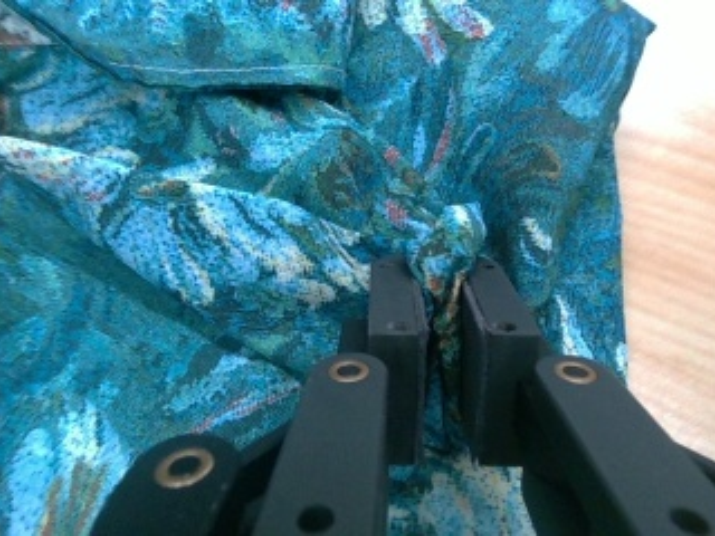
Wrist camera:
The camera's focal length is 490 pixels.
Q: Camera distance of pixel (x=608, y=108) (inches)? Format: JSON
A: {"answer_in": 4.5}
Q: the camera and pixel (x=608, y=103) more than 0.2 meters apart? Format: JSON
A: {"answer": false}
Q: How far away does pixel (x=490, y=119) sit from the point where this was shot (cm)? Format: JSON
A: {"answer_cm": 11.8}
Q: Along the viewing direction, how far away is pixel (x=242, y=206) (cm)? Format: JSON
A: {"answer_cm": 9.9}
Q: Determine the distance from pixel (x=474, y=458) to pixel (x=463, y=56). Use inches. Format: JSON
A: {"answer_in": 4.0}
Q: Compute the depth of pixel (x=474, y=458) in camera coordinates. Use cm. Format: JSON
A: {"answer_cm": 7.8}
